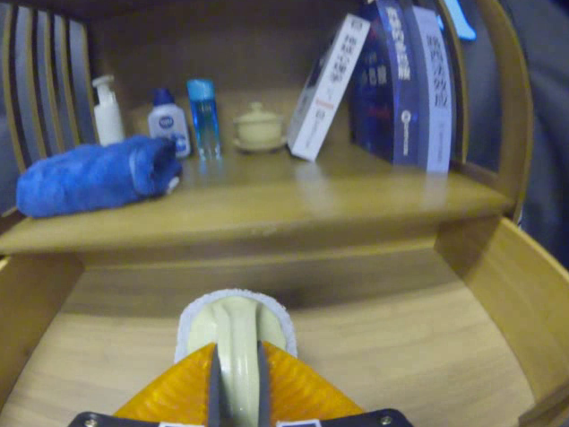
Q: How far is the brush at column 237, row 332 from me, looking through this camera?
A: About 13 cm
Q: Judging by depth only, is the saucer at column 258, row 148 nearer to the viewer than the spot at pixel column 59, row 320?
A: Nope
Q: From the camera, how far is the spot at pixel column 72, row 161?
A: About 24 cm
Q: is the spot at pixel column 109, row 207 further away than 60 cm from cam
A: Nope
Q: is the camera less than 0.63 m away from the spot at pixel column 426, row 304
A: Yep
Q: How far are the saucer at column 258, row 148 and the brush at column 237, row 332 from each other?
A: About 34 cm
